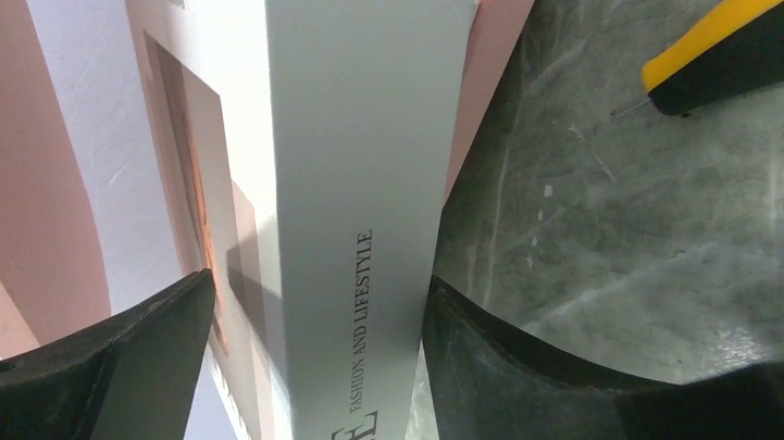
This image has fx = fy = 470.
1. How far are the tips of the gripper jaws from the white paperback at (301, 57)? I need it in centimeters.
8.9 cm
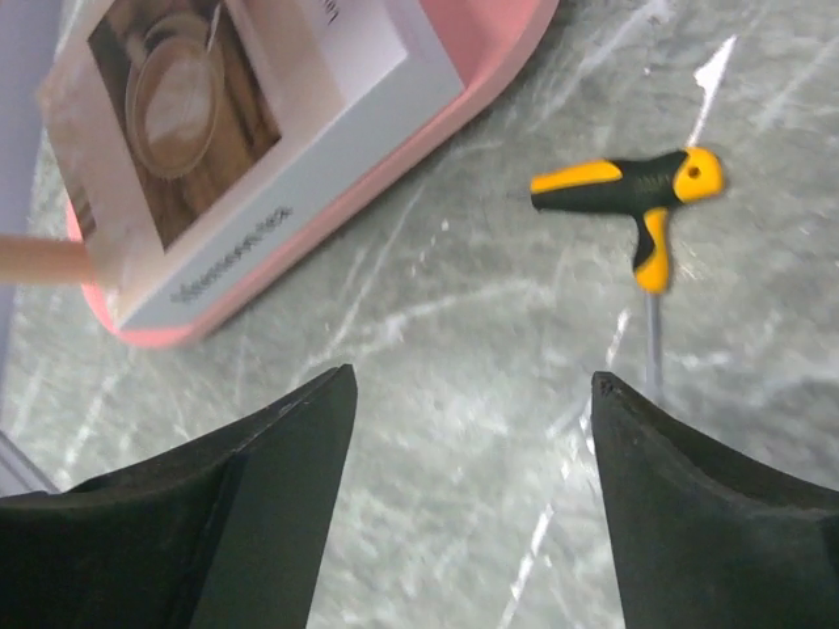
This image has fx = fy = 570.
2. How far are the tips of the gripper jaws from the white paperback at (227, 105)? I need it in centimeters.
18.6 cm
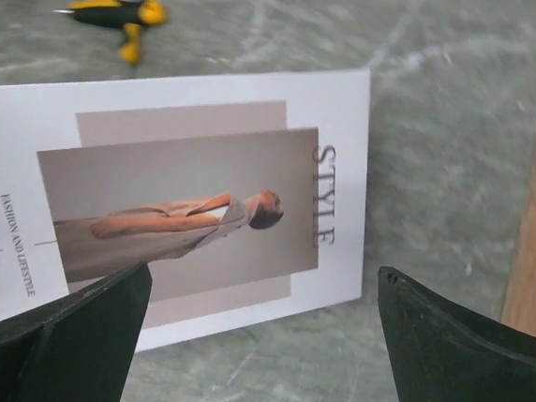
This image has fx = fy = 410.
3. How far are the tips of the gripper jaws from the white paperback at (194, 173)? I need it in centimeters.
9.4 cm
